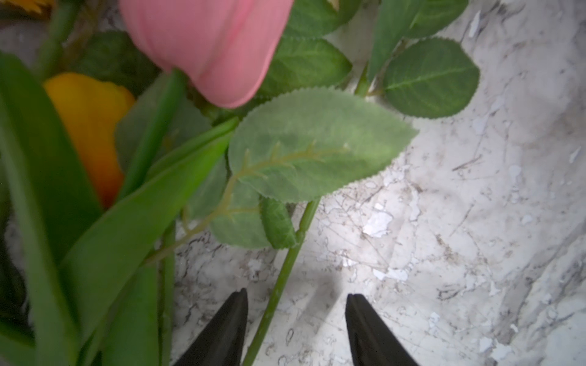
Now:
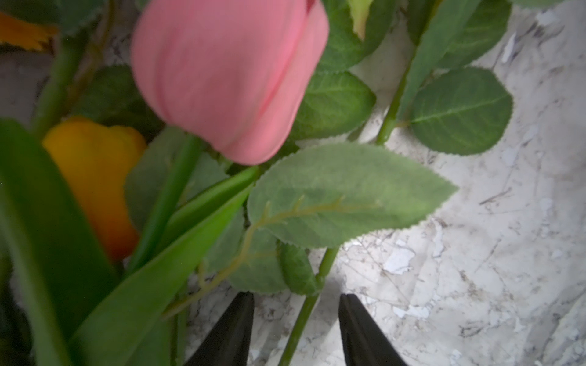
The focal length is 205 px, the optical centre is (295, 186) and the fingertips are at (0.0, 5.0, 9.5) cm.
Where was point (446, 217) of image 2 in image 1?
[421, 183]
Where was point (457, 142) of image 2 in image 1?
[427, 106]
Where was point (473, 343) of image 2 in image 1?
[450, 306]
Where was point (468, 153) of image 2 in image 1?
[436, 116]
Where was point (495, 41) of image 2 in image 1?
[459, 13]
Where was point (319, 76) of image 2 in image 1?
[296, 41]
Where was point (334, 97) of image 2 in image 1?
[310, 60]
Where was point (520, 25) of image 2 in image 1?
[484, 4]
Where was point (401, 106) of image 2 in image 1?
[371, 67]
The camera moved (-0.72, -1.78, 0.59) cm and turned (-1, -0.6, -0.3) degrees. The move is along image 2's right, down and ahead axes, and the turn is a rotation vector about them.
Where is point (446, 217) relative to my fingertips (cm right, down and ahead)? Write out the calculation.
In image 1: (421, 183)
Lens distortion: small
Without the rotation = (421, 183) rotated by (1, 0.6, 0.3) degrees = (424, 180)
Disparity in y = 180 - 217 = -37 px
Pixels from centre = 180 - 186 = -6 px
Depth = (focal length * move down - pixels from centre * move ahead) / disparity = (205 * (-1.78) - (-6) * 0.59) / (-37) = (-364.9 - (-3.54)) / (-37) = -361.36 / (-37) = 9.8 cm
Right of the camera = (x - centre x) * depth / focal length = (446 - 295) * 9.8 / 205 = 7.2 cm
Down from the camera = (y - centre y) * depth / focal length = (217 - 186) * 9.8 / 205 = 1.5 cm
Offset = (right, down, depth) - fingertips = (7.2, 1.5, 9.8) - (0.0, 5.0, 9.5) = (7.2, -3.5, 0.3) cm
Would the fingertips close on that exact spot? no
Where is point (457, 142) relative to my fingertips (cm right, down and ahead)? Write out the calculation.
In image 1: (427, 106)
Lens distortion: small
Without the rotation = (427, 106) rotated by (1, 0.6, 0.3) degrees = (431, 102)
Disparity in y = 102 - 142 = -40 px
Pixels from centre = 102 - 186 = -84 px
Depth = (focal length * move down - pixels from centre * move ahead) / disparity = (205 * (-1.78) - (-84) * 0.59) / (-40) = (-364.9 - (-49.56)) / (-40) = -315.34 / (-40) = 7.9 cm
Right of the camera = (x - centre x) * depth / focal length = (457 - 295) * 7.9 / 205 = 6.2 cm
Down from the camera = (y - centre y) * depth / focal length = (142 - 186) * 7.9 / 205 = -1.7 cm
Offset = (right, down, depth) - fingertips = (6.2, -1.7, 7.9) - (0.0, 5.0, 9.5) = (6.2, -6.7, -1.6) cm
Would the fingertips close on that exact spot? no
